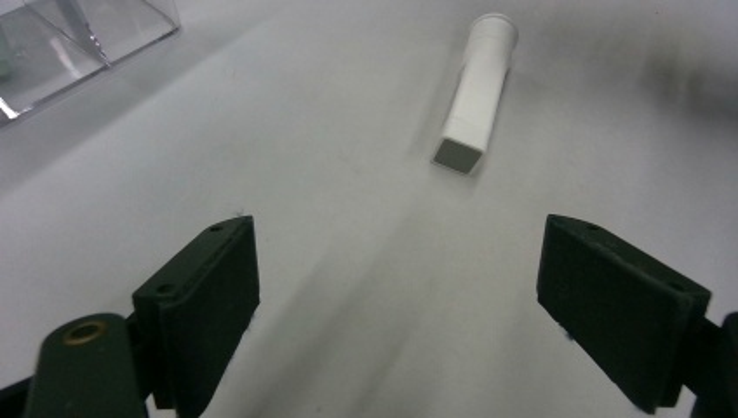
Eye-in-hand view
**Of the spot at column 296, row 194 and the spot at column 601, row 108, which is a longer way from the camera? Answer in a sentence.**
The spot at column 601, row 108 is the more distant one.

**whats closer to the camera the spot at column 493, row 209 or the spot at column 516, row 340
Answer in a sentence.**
The spot at column 516, row 340 is closer to the camera.

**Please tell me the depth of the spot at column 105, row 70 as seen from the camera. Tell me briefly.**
Maybe 0.169 meters.

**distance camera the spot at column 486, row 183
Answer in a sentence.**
The depth is 0.174 meters.

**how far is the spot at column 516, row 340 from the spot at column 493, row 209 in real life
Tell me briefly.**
Best guess: 0.056 meters.

